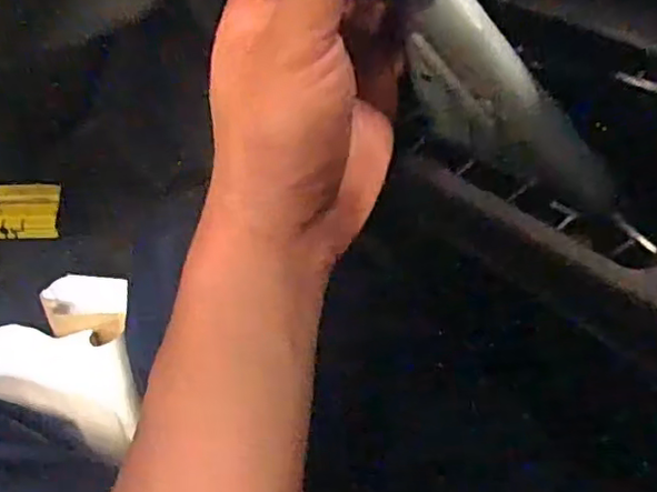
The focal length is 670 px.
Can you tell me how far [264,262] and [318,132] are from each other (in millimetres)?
47

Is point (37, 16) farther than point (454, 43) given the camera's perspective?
Yes

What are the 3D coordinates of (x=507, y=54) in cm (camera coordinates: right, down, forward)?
(6.2, -6.7, 28.0)

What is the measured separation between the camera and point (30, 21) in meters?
0.513

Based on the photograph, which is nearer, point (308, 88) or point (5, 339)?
point (308, 88)

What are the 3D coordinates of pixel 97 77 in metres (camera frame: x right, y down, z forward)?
(-0.188, -0.136, 0.546)

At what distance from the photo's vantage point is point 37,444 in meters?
0.444

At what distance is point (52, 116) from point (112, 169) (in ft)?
0.208

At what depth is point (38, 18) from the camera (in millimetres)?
515

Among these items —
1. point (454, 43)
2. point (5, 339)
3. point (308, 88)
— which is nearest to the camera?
point (308, 88)

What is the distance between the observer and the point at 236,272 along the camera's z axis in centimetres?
24.1

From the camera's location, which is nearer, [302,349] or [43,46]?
[302,349]

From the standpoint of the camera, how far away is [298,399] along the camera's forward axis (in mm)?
251

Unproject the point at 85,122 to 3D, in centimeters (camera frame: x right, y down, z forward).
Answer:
(-19.9, -10.1, 54.5)

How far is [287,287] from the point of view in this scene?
0.812ft

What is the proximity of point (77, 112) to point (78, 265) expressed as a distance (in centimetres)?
12.3

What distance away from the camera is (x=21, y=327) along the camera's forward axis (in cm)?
50.7

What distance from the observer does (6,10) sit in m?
0.503

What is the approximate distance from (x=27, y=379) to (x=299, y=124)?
1.312 feet

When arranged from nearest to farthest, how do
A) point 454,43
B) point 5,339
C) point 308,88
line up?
point 308,88 < point 454,43 < point 5,339

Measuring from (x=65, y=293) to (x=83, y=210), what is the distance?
0.273 feet

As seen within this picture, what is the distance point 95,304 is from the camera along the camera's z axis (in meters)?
0.505
